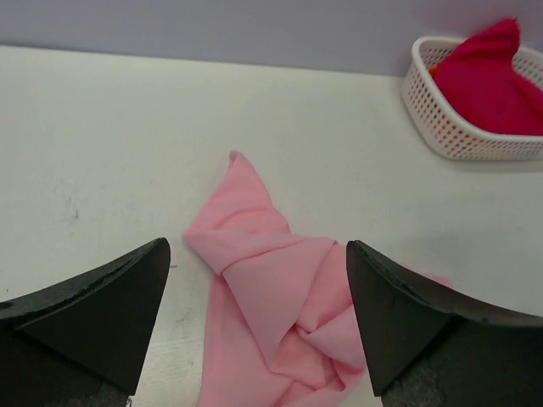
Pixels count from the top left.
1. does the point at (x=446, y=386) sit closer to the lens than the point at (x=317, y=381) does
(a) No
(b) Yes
b
